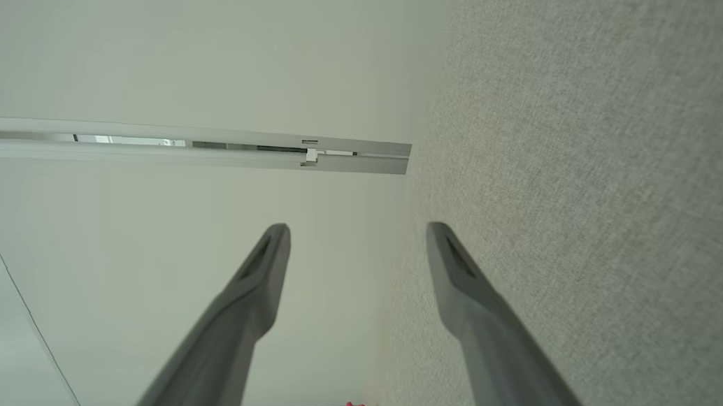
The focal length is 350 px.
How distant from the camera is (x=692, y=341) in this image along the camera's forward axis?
0.114 m

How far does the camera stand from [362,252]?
0.920 meters

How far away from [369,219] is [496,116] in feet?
2.143

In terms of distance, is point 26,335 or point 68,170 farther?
point 26,335

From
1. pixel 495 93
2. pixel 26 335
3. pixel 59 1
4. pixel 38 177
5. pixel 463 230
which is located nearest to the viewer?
pixel 495 93

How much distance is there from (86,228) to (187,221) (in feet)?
0.808

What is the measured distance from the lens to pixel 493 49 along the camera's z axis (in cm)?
23.6

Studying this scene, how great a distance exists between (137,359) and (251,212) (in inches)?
26.25

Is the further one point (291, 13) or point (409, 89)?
point (409, 89)

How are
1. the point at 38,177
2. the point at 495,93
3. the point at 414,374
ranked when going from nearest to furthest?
1. the point at 495,93
2. the point at 414,374
3. the point at 38,177

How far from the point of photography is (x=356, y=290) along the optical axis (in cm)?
98.7

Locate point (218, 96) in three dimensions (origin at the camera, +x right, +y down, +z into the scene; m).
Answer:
(-0.286, -0.215, 0.683)

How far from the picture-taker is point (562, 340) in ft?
0.548

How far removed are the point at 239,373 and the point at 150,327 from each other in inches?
44.09

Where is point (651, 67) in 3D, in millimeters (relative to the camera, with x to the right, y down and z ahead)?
(108, -51, 131)

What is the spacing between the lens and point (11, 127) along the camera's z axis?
654 mm

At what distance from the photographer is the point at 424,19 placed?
0.659m

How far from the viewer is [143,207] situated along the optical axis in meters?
0.784

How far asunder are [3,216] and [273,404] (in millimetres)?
986

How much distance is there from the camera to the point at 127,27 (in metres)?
0.604

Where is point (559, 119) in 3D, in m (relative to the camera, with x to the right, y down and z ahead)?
(0.098, -0.041, 0.175)

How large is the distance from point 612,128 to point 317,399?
133.8cm

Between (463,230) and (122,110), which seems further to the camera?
(122,110)
